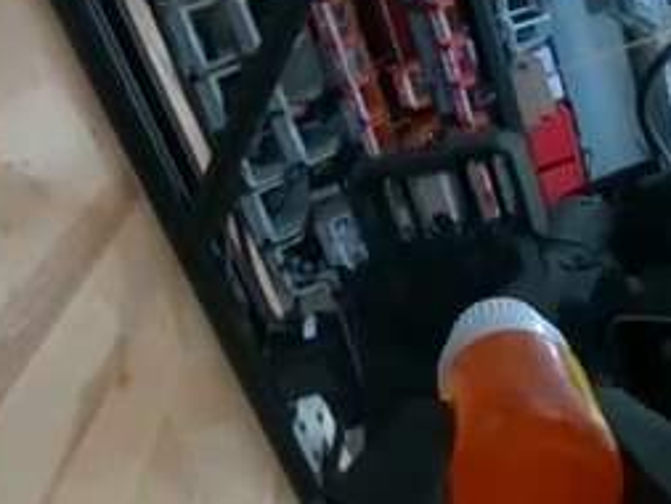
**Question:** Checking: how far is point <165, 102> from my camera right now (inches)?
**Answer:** Its depth is about 24.8 inches.

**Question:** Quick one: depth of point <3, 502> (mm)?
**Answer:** It's 348 millimeters away.

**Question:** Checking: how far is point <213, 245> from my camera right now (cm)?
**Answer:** Approximately 61.4 centimeters.

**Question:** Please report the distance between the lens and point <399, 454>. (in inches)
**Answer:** 3.3 inches.

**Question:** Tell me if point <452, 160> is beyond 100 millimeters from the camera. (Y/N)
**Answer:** Y

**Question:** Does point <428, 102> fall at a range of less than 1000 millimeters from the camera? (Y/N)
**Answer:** N

